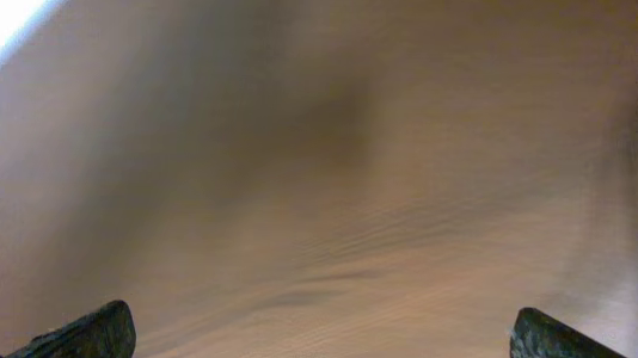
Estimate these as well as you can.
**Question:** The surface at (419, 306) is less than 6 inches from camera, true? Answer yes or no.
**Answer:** No.

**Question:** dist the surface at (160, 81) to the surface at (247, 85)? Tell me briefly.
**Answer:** That's roughly 3.9 inches.

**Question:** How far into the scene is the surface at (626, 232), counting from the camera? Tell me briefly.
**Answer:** About 8.2 inches from the camera.

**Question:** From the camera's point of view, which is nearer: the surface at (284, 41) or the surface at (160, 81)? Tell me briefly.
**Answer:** The surface at (284, 41) is in front.

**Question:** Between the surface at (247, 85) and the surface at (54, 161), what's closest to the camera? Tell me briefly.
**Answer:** The surface at (247, 85), it seems.

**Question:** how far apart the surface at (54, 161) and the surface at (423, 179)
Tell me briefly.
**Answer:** Estimated: 15.2 inches.

